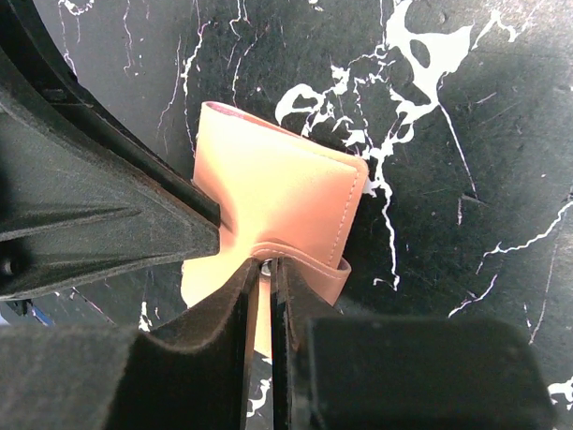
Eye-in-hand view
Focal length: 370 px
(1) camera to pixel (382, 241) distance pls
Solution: It's roughly 5.8 inches from the lens.
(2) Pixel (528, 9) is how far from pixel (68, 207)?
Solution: Somewhere around 6.1 inches.
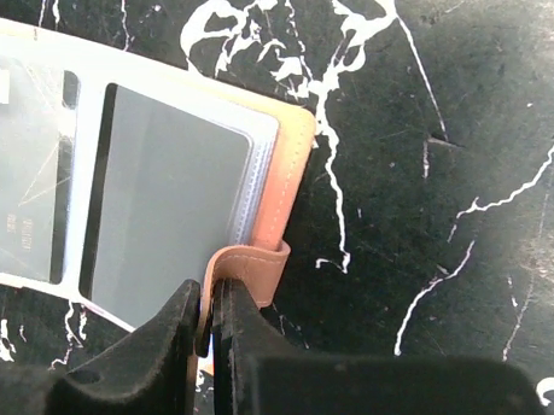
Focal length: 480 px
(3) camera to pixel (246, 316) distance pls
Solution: It's roughly 4.1 inches from the lens.
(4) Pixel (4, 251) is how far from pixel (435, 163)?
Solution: Somewhere around 6.2 inches.
